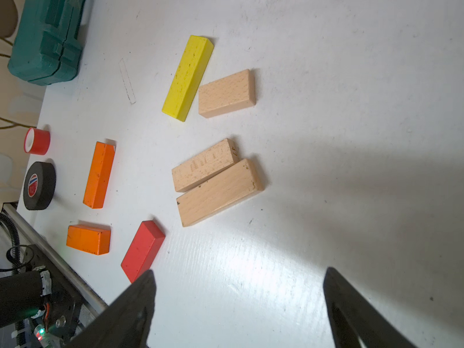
Does a 1 cm opening suffice to grasp the short beige plank at pixel (236, 184) across its width? (yes/no)
Answer: no
Does a 2 cm opening suffice to grasp the yellow plank at pixel (196, 56) across its width? (yes/no)
Answer: no
How distant is the short beige plank at pixel (236, 184) from the yellow plank at pixel (196, 56)?
Answer: 14.7 cm
closest to cam between the short beige plank at pixel (236, 184) and the orange leg block at pixel (89, 239)?
Answer: the short beige plank
Find the depth of the red-and-white roll at pixel (37, 137).
Answer: 39.8 cm
Ranking the black tape roll at pixel (39, 186) and the yellow plank at pixel (196, 56) by distance from the camera, which comes out farther?
Answer: the black tape roll
